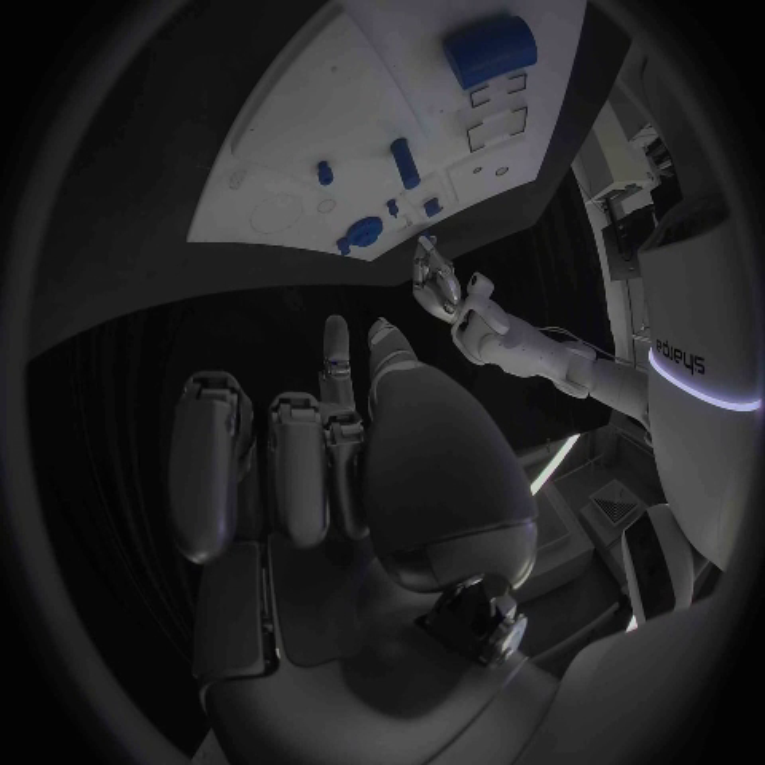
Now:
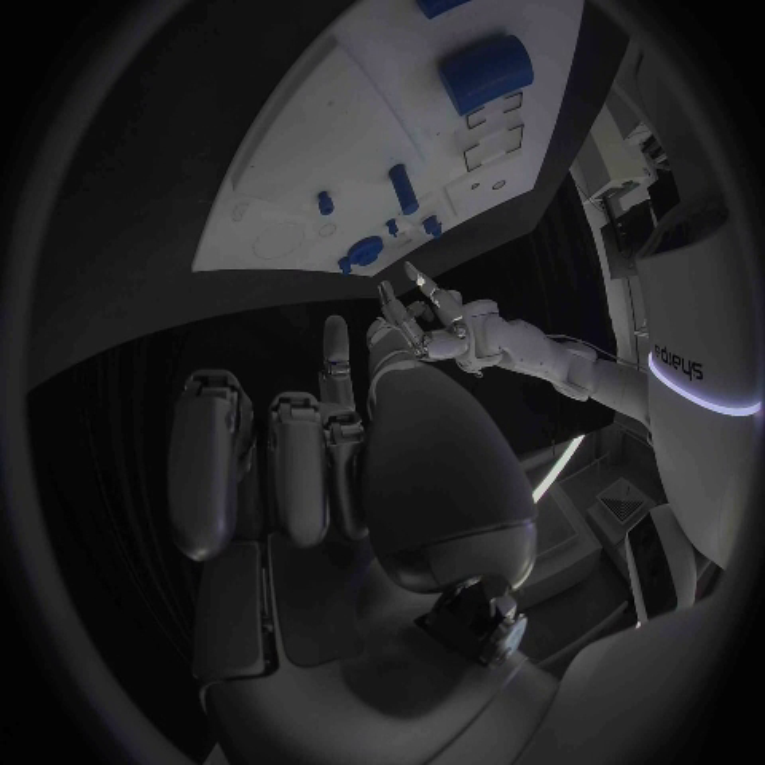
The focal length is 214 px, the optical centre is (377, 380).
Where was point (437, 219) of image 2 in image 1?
[439, 202]
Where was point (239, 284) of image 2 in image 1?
[235, 259]
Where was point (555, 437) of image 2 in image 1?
[551, 435]
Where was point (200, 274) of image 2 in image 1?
[195, 245]
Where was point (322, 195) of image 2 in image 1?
[322, 165]
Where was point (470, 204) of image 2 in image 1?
[473, 190]
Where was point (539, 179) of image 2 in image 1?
[542, 170]
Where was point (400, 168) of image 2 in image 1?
[403, 142]
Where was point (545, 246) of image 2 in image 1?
[546, 244]
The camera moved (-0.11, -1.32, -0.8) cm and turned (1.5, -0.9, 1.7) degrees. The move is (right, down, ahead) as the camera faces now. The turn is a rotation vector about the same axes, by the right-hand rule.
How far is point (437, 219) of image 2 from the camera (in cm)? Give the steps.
Same point in image 1: (439, 202)
Lens distortion: too large to triangulate
Depth ≈ 31.0 cm
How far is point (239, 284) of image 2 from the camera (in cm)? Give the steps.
Same point in image 1: (235, 259)
Lens distortion: too large to triangulate
Depth ≈ 25.9 cm
